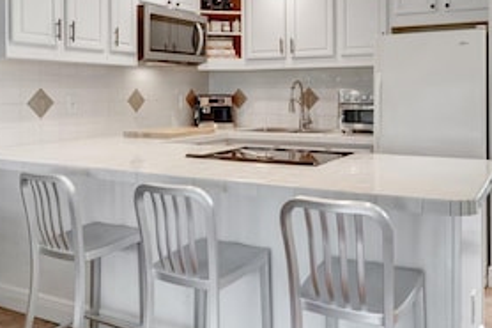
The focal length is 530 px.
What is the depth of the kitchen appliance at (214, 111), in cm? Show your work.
Edge pixels: (193, 109), (235, 109)
Physical span ≈ 38.2 cm
Span in pixels = 235 - 193 = 42 px
Distance from the camera = focal length · physical span / span in pixels = 530 · 38.2 / 42 = 482.0 cm
